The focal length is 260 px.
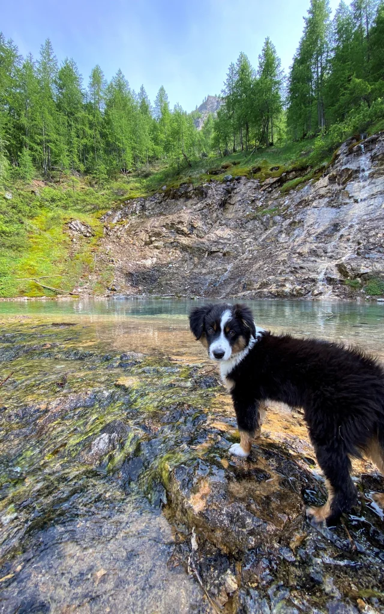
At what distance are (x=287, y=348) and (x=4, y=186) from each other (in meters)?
44.7

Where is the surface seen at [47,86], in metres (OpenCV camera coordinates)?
(-28.59, -43.51, 50.72)

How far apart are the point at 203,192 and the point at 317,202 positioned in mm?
15729

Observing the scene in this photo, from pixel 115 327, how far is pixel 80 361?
4.46 m

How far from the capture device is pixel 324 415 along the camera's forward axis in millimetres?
2033

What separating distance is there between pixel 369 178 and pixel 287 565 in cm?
2754

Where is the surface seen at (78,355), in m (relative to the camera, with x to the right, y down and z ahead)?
(-2.62, 1.13, 5.92)

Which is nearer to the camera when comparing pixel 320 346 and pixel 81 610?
pixel 81 610

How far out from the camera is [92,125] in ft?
183

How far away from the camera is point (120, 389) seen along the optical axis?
4062 mm

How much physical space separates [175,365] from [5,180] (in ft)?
137

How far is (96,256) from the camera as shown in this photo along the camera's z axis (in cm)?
3203

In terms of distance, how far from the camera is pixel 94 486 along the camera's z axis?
2.20 m

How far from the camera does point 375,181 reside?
69.6 feet

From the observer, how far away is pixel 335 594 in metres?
1.33

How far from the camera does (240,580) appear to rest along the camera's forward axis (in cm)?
146

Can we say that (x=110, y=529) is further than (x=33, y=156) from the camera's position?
No

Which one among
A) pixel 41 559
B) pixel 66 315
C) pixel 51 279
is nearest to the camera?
pixel 41 559

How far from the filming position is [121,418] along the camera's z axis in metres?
3.20

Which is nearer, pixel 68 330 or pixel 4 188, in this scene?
pixel 68 330

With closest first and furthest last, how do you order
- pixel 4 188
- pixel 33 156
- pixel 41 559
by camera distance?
1. pixel 41 559
2. pixel 4 188
3. pixel 33 156

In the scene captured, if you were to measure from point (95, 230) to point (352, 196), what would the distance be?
29.7 m

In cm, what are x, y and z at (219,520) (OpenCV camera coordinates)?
(19, 149, 179)
